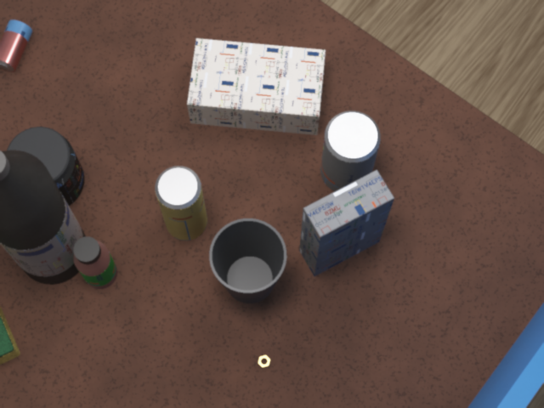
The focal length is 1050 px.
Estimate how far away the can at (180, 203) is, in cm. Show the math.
Real span ≈ 5.1 cm
Endpoints: (160, 210), (203, 196)
Apparent span = √((203 - 160)² + (210 - 196)²) = 45 px
Depth = focal length × real span / apparent span = 1050 × 5.1 / 45 = 119.0 cm
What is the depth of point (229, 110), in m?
1.32
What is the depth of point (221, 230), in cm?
120.9
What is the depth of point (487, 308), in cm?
129.2
